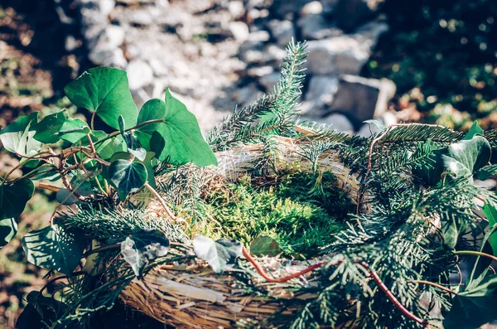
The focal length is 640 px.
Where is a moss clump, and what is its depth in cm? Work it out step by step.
Pixel: (277, 212)
Edge pixels: (205, 212), (349, 209)
Apparent span = √((349 − 205)² + (212 − 209)²) = 144 px
Actual span ≈ 15.9 cm
Distance = focal length × actual span ÷ apparent span = 640 × 15.9 ÷ 144 = 70.7 cm
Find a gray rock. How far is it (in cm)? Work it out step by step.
Pixel: (363, 97)
Edge pixels: (333, 99), (394, 93)
Apparent span = √((394 − 333)² + (99 − 93)²) = 61 px
Actual span ≈ 17.5 cm
Distance = focal length × actual span ÷ apparent span = 640 × 17.5 ÷ 61 = 183.6 cm
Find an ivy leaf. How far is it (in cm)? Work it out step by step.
Pixel: (180, 137)
Edge pixels: (166, 89), (199, 166)
Apparent span = √((199 − 166)² + (166 − 89)²) = 84 px
Actual span ≈ 8.0 cm
Distance = focal length × actual span ÷ apparent span = 640 × 8.0 ÷ 84 = 61.0 cm
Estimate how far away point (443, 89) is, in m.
1.943
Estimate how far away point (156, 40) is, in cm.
211.9
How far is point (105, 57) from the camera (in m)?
1.848
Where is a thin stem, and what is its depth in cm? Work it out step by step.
Pixel: (279, 279)
Edge pixels: (243, 255), (323, 264)
Apparent span = √((323 − 243)² + (264 − 255)²) = 81 px
Actual span ≈ 6.8 cm
Distance = focal length × actual span ÷ apparent span = 640 × 6.8 ÷ 81 = 53.7 cm
